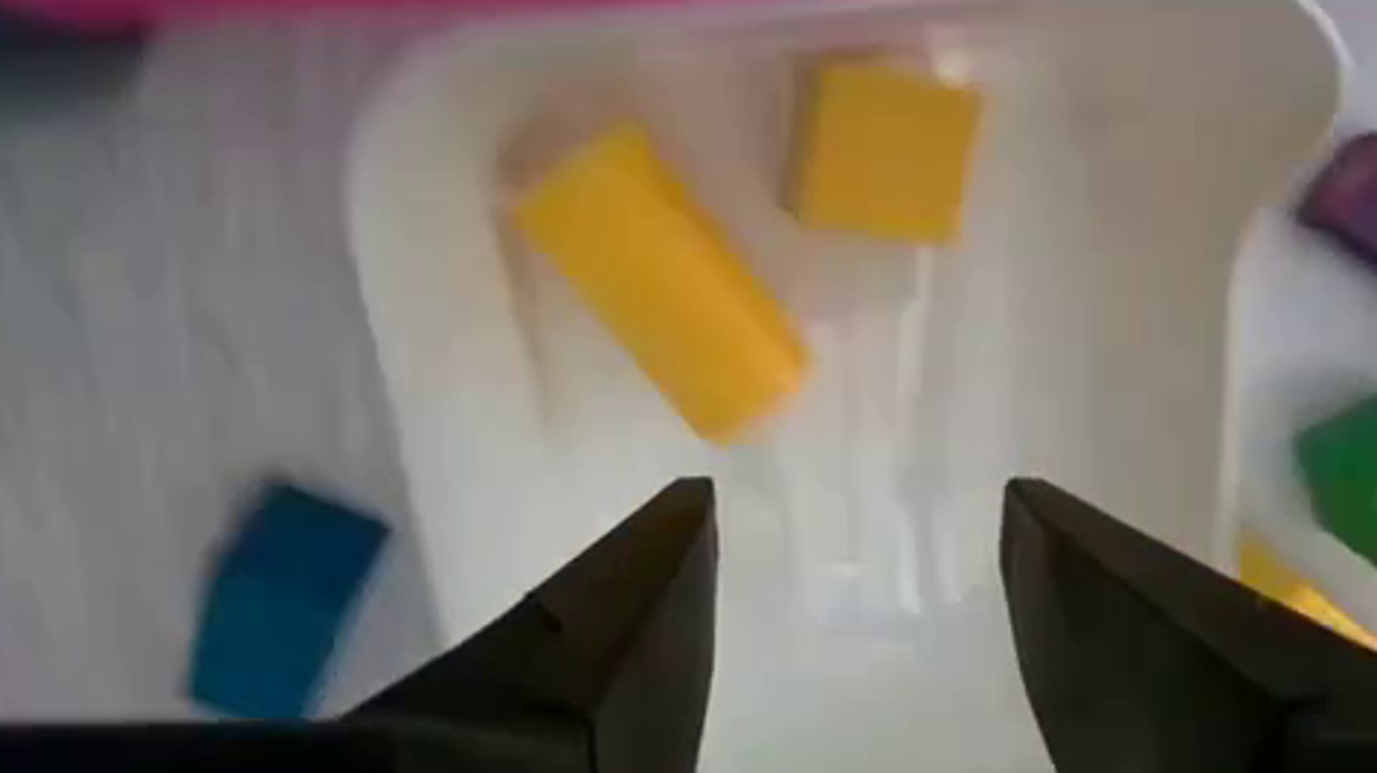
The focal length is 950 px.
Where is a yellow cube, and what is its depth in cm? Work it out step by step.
Location: (884, 146)
Endpoints: (795, 132), (973, 164)
Apparent size = sqrt((973 - 795)**2 + (164 - 132)**2) = 181 px
Real size ~ 3.4 cm
Depth = focal length * real size / apparent size = 950 * 3.4 / 181 = 17.8 cm
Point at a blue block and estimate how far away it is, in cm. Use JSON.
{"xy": [283, 597], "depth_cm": 20.2}
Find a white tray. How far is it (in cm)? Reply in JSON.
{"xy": [1125, 97], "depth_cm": 20.2}
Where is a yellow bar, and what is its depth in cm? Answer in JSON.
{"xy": [660, 277], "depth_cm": 18.0}
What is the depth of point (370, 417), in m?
0.215
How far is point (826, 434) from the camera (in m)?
0.220
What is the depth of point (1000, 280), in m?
0.213
